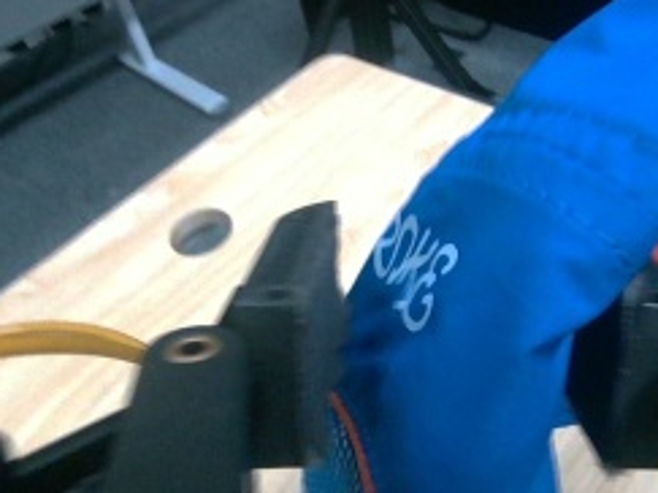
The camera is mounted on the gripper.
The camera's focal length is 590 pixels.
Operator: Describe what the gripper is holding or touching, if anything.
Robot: The gripper has a blue fabric item with pale lettering between its jaws.
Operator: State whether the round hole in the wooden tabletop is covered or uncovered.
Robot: Uncovered
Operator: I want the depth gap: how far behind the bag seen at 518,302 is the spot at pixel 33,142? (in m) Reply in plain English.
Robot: The spot at pixel 33,142 sits 1.610 m further back.
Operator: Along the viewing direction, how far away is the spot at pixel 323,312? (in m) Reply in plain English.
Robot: The camera is 0.085 m from the spot at pixel 323,312.
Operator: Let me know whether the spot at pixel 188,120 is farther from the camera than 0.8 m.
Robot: Yes
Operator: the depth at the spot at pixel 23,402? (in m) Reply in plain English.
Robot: It's roughly 0.403 m from the lens.
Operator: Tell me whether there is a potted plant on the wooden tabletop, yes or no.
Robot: No, none is visible.
